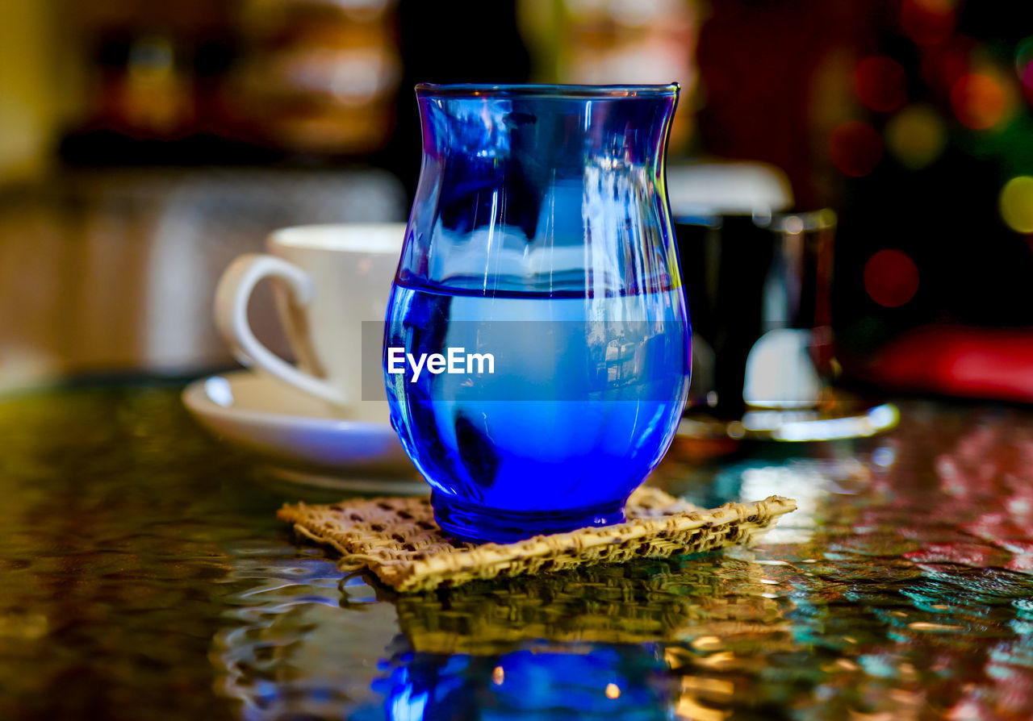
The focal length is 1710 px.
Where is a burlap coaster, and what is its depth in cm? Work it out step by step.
Location: (458, 562)
Edge pixels: (281, 517), (793, 508)
Size in the image = √((793 − 281)² + (517 − 508)²) = 512 px
Actual size ≈ 13.5 cm
Distance = focal length × actual size ÷ size in the image = 1710 × 13.5 ÷ 512 = 45.1 cm
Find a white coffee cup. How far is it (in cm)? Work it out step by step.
Location: (316, 306)
Edge pixels: (302, 390), (331, 225)
Size in the image = √((331 − 302)² + (390 − 225)²) = 168 px
Actual size ≈ 5.5 cm
Distance = focal length × actual size ÷ size in the image = 1710 × 5.5 ÷ 168 = 56.0 cm
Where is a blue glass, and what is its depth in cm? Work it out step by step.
Location: (539, 305)
Edge pixels: (524, 537), (552, 88)
Size in the image = √((552 − 524)² + (537 − 88)²) = 450 px
Actual size ≈ 11.4 cm
Distance = focal length × actual size ÷ size in the image = 1710 × 11.4 ÷ 450 = 43.3 cm
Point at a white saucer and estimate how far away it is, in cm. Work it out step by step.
Location: (301, 434)
Edge pixels: (185, 389), (427, 488)
Size in the image = √((427 − 185)² + (488 − 389)²) = 261 px
Actual size ≈ 8.1 cm
Distance = focal length × actual size ÷ size in the image = 1710 × 8.1 ÷ 261 = 53.1 cm
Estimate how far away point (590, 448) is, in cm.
43.3
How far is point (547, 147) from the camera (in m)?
0.425
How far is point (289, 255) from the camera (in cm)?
56.5
